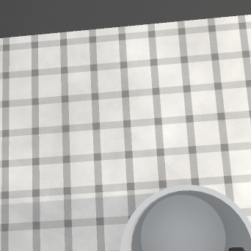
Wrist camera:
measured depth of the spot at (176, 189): 7.3 inches
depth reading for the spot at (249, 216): 10.6 inches
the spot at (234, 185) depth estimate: 10.9 inches
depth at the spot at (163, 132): 11.5 inches
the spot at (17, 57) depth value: 12.8 inches
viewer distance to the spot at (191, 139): 11.4 inches
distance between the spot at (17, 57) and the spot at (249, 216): 9.5 inches
